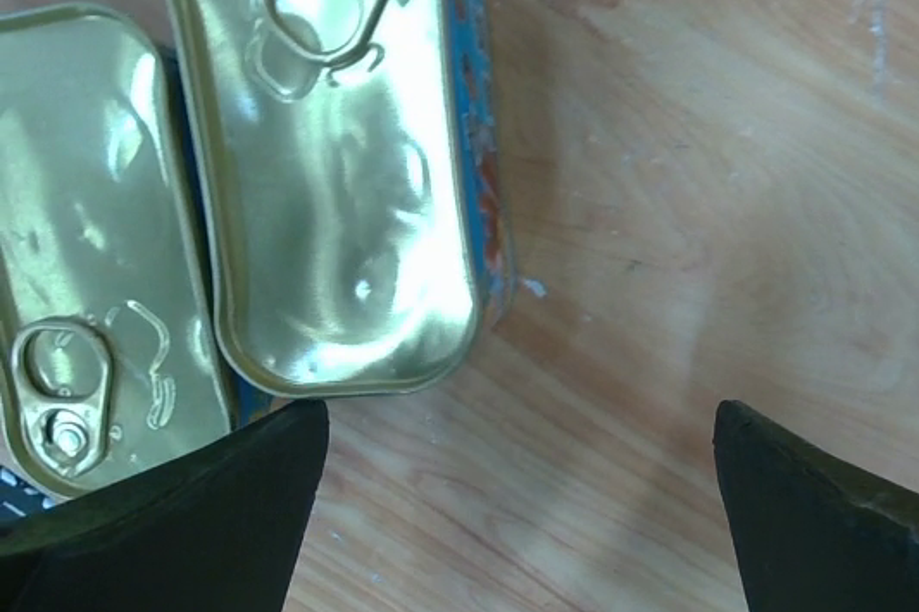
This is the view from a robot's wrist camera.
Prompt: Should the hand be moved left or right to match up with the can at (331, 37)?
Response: Left

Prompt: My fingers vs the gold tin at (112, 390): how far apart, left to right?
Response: 8.7 centimeters to the left

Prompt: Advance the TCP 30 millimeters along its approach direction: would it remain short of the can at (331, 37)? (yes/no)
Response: Yes

